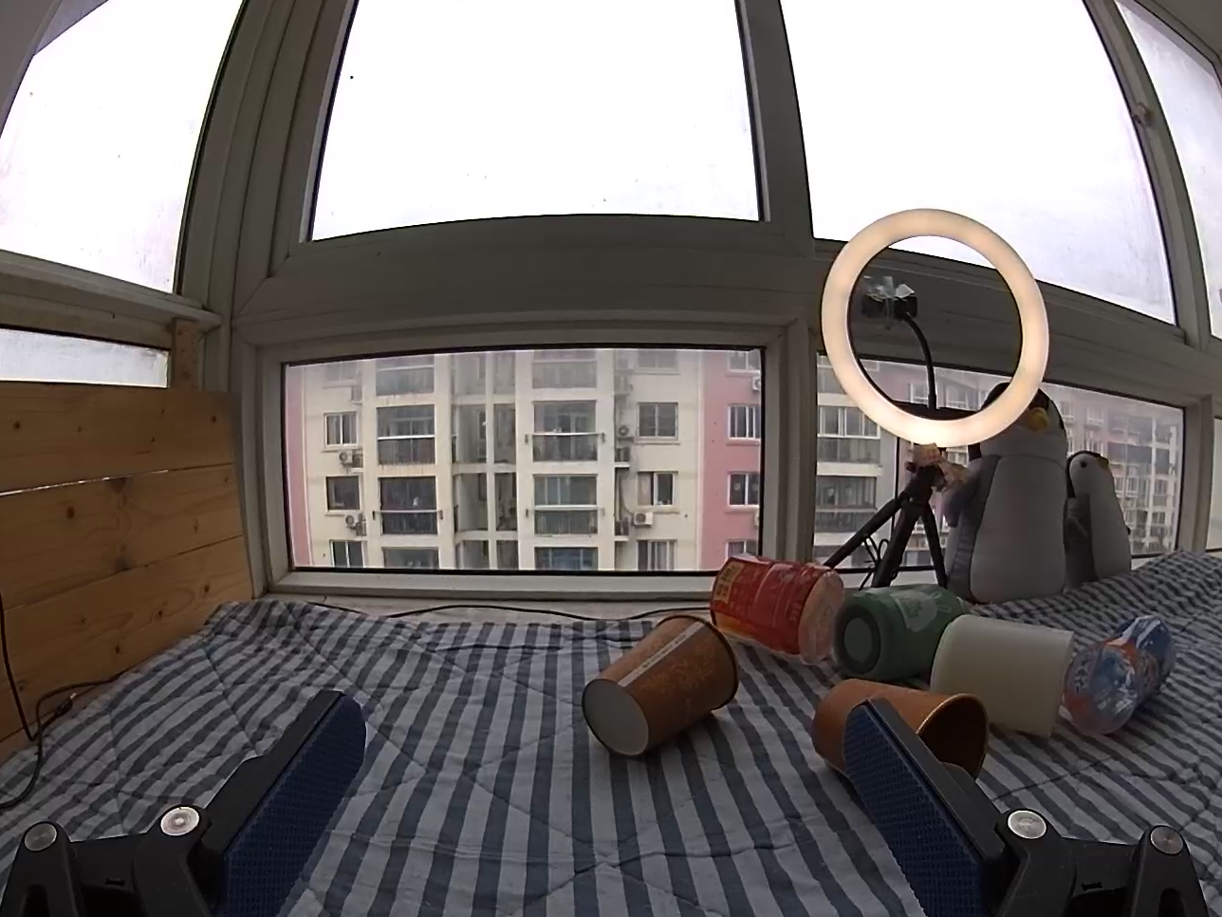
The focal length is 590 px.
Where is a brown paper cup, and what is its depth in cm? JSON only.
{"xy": [661, 683], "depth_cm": 33.5}
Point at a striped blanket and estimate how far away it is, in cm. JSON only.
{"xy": [461, 825], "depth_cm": 26.4}
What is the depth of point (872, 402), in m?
0.598
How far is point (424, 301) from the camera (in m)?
0.637
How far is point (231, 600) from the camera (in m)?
0.619
